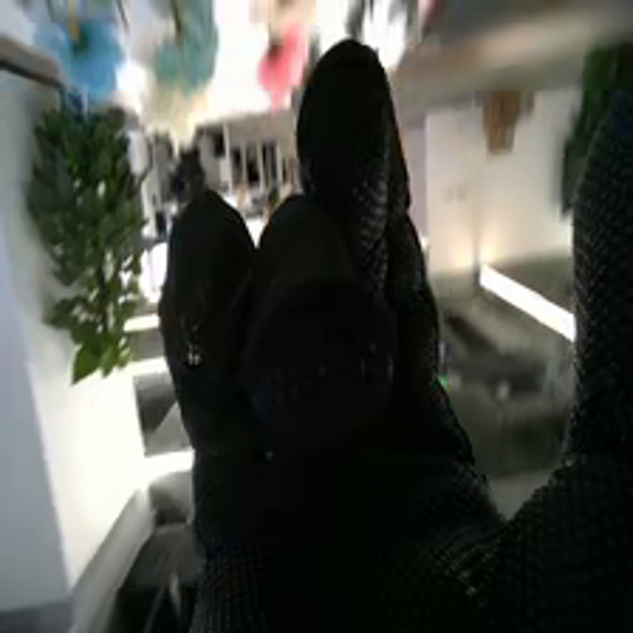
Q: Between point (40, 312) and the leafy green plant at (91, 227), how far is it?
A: About 0.46 m
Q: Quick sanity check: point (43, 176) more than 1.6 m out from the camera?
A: Yes
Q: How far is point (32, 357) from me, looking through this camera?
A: About 2.11 m
